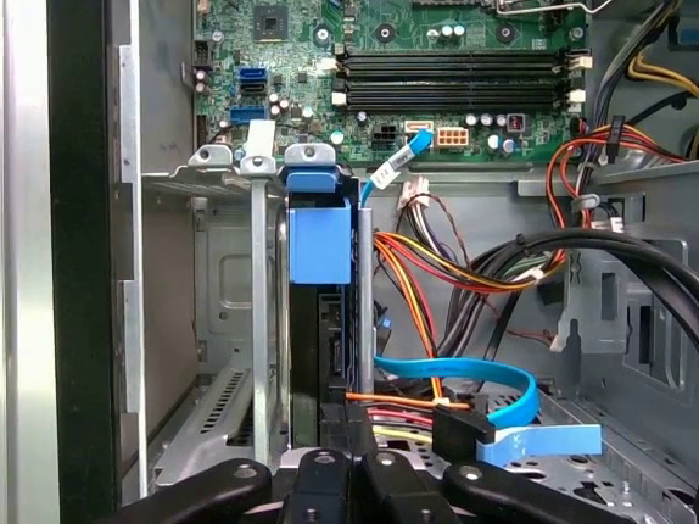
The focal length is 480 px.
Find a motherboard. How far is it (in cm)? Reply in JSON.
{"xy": [357, 43], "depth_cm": 29.9}
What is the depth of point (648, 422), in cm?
24.2
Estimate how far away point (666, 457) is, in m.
0.228
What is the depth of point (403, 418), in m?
0.164
